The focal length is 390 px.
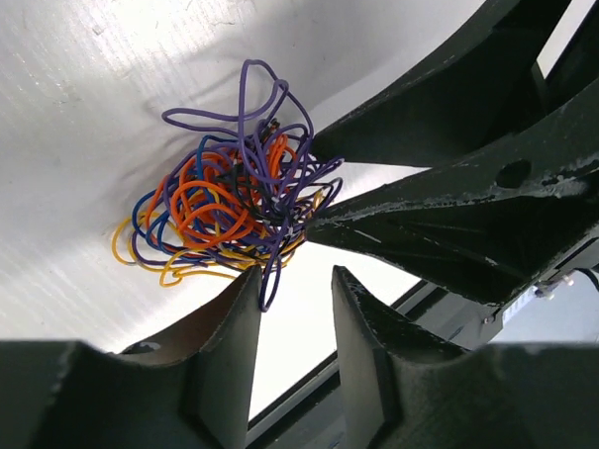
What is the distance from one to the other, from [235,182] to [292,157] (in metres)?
0.036

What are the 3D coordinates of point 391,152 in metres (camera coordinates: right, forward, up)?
(0.042, 0.177, 0.033)

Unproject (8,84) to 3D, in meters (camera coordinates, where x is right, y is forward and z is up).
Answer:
(-0.095, 0.126, 0.046)

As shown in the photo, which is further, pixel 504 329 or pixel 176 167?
pixel 504 329

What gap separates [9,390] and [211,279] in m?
0.172

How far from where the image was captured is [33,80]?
129 millimetres

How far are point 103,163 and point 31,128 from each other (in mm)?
26

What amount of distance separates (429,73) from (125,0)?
0.363 feet

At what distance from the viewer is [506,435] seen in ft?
0.101

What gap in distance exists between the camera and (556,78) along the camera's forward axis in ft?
0.438

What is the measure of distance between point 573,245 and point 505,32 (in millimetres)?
73

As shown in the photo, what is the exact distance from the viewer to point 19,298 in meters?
0.155

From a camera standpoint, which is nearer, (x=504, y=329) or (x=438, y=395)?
(x=438, y=395)

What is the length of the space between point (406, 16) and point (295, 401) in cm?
26.2

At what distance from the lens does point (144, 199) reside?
0.163m

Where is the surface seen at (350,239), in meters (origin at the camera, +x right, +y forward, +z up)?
(0.020, 0.149, -0.006)

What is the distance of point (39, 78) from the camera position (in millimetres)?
130

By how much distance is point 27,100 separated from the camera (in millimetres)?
130

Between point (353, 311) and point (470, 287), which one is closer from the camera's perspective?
point (353, 311)

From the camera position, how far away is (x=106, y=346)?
185mm

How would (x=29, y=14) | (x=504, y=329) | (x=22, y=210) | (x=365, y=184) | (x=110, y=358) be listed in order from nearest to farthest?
(x=110, y=358) < (x=29, y=14) < (x=22, y=210) < (x=365, y=184) < (x=504, y=329)

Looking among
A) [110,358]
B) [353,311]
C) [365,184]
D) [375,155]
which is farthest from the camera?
[365,184]

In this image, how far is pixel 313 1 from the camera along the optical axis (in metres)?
0.169
